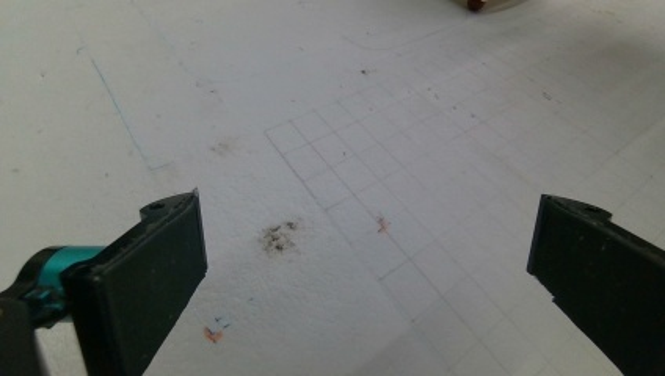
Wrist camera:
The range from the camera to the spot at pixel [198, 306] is 16 centimetres.
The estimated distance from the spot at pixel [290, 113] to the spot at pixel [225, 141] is 5 centimetres.
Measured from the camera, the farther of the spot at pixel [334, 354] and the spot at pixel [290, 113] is the spot at pixel [290, 113].
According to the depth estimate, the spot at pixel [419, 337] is 16 centimetres from the camera.
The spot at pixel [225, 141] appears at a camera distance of 22 centimetres.
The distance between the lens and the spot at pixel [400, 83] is 28 centimetres.
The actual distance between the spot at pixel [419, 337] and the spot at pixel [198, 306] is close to 10 centimetres.
